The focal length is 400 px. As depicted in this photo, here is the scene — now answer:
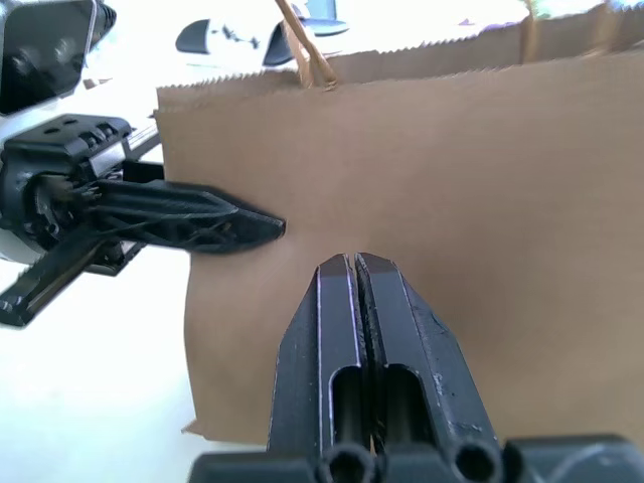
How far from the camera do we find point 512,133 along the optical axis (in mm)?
96

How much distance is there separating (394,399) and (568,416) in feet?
0.28

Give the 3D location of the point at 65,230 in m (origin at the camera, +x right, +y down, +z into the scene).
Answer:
(-0.095, -0.004, 0.148)

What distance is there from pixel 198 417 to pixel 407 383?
0.13 meters

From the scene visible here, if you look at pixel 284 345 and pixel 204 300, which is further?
pixel 204 300

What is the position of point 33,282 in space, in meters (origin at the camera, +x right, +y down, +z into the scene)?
(-0.092, 0.014, 0.128)

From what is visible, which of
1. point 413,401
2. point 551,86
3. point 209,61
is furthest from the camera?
point 209,61

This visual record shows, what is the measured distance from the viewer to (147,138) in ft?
0.55

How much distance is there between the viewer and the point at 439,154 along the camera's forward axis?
0.337ft

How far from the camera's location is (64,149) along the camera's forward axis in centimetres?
13.3

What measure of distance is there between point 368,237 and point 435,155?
0.03 m

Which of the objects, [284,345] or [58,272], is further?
[58,272]

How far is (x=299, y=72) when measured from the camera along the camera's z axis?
11.6cm

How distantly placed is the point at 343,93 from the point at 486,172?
1.68 inches

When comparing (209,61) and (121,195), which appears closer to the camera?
(121,195)

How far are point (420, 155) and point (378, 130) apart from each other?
1.3 centimetres

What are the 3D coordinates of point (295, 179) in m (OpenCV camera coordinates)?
(-0.007, -0.019, 0.121)

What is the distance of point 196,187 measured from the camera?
130mm

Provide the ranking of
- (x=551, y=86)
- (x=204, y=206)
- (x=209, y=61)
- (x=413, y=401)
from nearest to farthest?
1. (x=413, y=401)
2. (x=551, y=86)
3. (x=204, y=206)
4. (x=209, y=61)

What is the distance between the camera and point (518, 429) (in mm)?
116

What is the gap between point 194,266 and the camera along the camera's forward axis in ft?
0.46

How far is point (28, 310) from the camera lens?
0.12 metres
